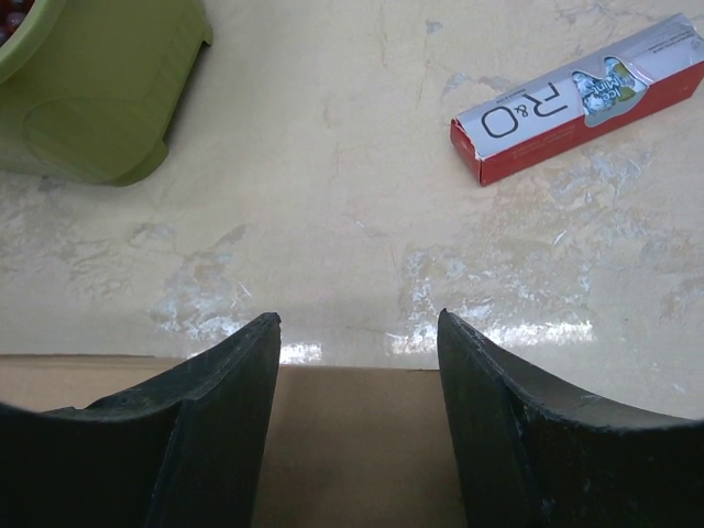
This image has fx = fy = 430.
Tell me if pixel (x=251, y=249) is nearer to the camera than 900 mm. yes
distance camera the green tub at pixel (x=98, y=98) 337 mm
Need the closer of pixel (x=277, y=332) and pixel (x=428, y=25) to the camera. pixel (x=277, y=332)
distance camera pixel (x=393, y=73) 410 mm
